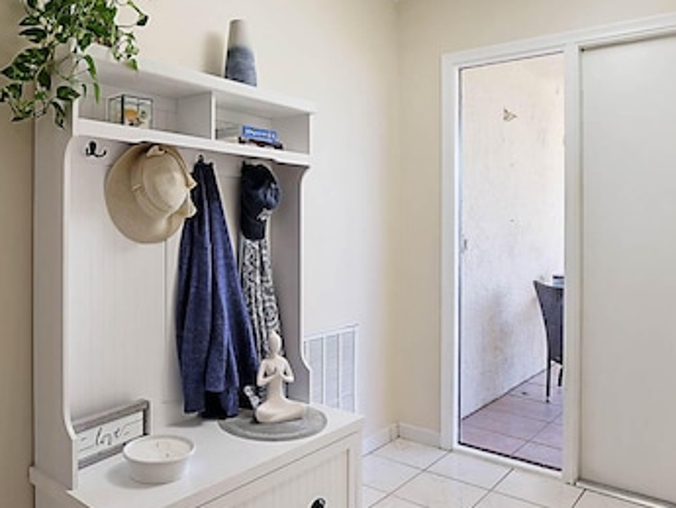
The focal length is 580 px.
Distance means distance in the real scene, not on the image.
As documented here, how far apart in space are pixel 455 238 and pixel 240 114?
1.37m

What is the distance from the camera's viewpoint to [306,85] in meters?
2.65

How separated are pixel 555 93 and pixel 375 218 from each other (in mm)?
2568

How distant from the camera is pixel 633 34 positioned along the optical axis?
2.56m

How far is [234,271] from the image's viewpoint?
2.17 m

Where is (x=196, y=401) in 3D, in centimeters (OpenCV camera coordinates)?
(-51, 52, 207)

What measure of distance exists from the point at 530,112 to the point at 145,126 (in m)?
3.34

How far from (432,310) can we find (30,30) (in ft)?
7.63

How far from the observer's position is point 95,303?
1.83 metres

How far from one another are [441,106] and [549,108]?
2.06 meters

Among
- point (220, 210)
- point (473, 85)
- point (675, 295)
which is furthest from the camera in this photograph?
point (473, 85)

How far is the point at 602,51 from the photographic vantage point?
2679mm

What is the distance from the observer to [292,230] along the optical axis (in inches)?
94.3

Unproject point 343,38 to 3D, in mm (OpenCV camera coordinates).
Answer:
(24, -1090, 2863)

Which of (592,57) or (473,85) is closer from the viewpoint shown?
(592,57)

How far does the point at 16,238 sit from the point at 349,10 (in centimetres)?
200

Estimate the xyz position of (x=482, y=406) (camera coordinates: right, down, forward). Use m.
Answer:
(0.96, 1.01, 3.98)

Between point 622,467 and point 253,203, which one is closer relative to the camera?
point 253,203

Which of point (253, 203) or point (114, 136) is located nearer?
point (114, 136)

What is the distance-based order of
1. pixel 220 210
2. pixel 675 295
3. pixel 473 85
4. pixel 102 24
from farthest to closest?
pixel 473 85, pixel 675 295, pixel 220 210, pixel 102 24

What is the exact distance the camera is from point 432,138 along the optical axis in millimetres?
3142

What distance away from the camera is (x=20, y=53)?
160 centimetres

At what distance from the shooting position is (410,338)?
3274 millimetres
